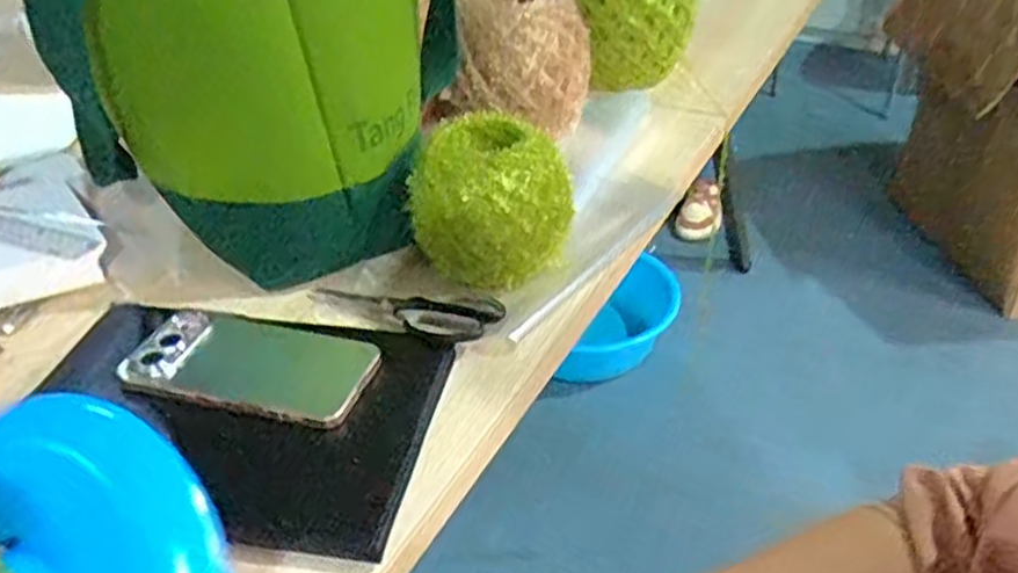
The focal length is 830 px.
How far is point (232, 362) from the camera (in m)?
0.54
